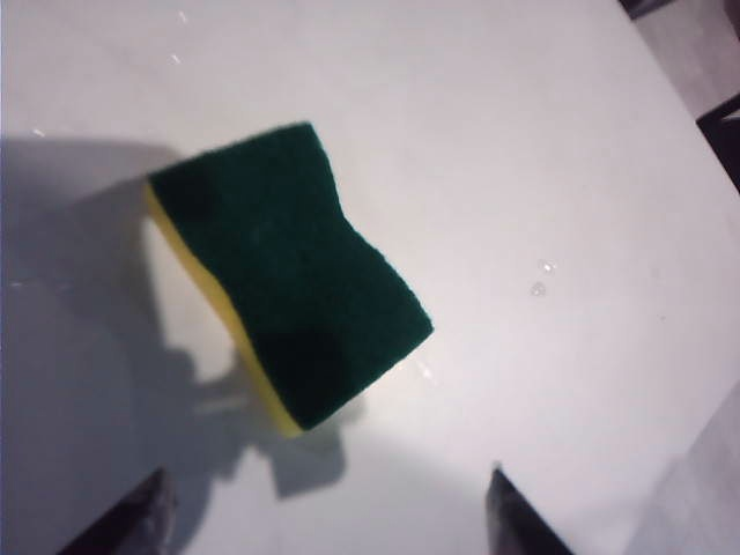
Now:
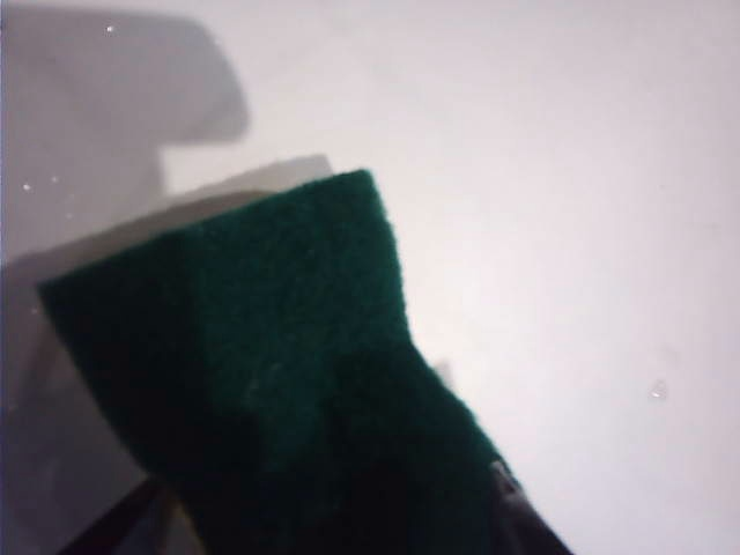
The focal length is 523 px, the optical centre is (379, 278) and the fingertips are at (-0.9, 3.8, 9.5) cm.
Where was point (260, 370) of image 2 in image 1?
[260, 223]
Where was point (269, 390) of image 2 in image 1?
[265, 233]
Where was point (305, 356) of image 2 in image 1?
[283, 218]
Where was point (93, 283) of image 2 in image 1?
[178, 176]
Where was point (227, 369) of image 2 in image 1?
[242, 221]
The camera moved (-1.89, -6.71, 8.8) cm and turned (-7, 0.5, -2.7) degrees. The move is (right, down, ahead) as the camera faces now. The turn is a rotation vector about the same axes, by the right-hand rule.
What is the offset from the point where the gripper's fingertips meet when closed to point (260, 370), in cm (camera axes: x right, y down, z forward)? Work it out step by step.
Same point in image 1: (260, 223)
Lens distortion: small
With the camera's turn undone = (260, 223) rotated by (7, -0.5, 2.7) degrees = (257, 151)
Disparity in y = 151 - 370 = -219 px
Pixels from centre = 151 - 278 = -127 px
Depth = (focal length × move down - pixels from centre × move ahead) / disparity = (523 × (-6.71) - (-127) × 8.8) / (-219) = (-3509.33 - (-1117.6)) / (-219) = -2391.73 / (-219) = 10.9 cm
Right of the camera = (x - centre x) × depth / focal length = (260 - 379) × 10.9 / 523 = -2.5 cm
Down from the camera = (y - centre y) × depth / focal length = (370 - 278) × 10.9 / 523 = 1.9 cm
From the fingertips = (right, down, depth) - fingertips = (-2.5, 1.9, 10.9) - (-0.9, 3.8, 9.5) = (-1.6, -1.9, 1.4) cm
If I closed now, would that point be between the fingertips? no
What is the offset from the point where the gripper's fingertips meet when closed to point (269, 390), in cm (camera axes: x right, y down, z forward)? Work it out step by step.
Same point in image 1: (265, 233)
Lens distortion: small
With the camera's turn undone = (265, 233) rotated by (7, -0.5, 2.7) degrees = (262, 162)
Disparity in y = 162 - 390 = -228 px
Pixels from centre = 162 - 278 = -116 px
Depth = (focal length × move down - pixels from centre × move ahead) / disparity = (523 × (-6.71) - (-116) × 8.8) / (-228) = (-3509.33 - (-1020.8)) / (-228) = -2488.53 / (-228) = 10.9 cm
Right of the camera = (x - centre x) × depth / focal length = (269 - 379) × 10.9 / 523 = -2.3 cm
Down from the camera = (y - centre y) × depth / focal length = (390 - 278) × 10.9 / 523 = 2.3 cm
From the fingertips = (right, down, depth) - fingertips = (-2.3, 2.3, 10.9) - (-0.9, 3.8, 9.5) = (-1.4, -1.5, 1.4) cm
If I closed now, would that point be between the fingertips? no
